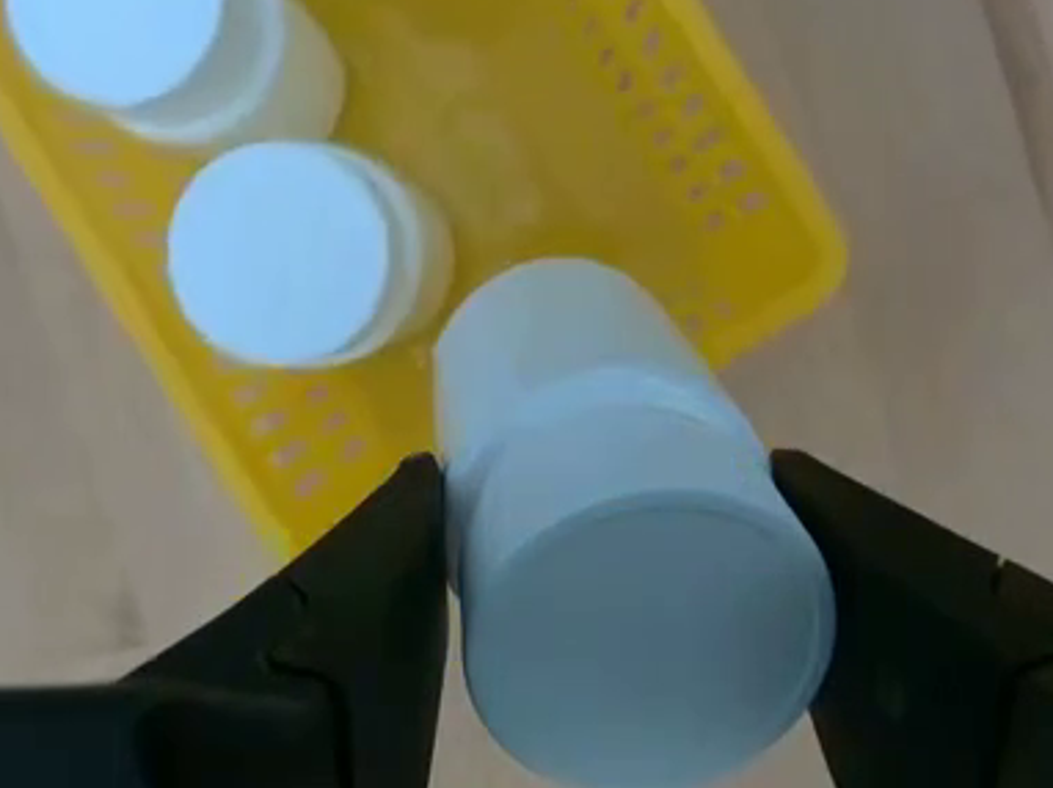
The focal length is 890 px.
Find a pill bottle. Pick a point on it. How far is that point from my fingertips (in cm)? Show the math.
Where the fingertips would meet: pixel (598, 483), depth ≈ 11.0 cm
Pill bottle: pixel (627, 546), depth ≈ 7.9 cm
Forward = object depth - fingertip depth = 7.9 - 11.0 = -3.1 cm
Right of the fingertips ≈ 0.0 cm
Down from the fingertips ≈ 0.0 cm
Distance = √(forward² + right² + down²) = √((-3.1)² + 0.0² + 0.0²) = 3.1 cm
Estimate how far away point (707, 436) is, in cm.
8.8
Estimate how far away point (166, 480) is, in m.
0.22
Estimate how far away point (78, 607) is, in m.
0.22
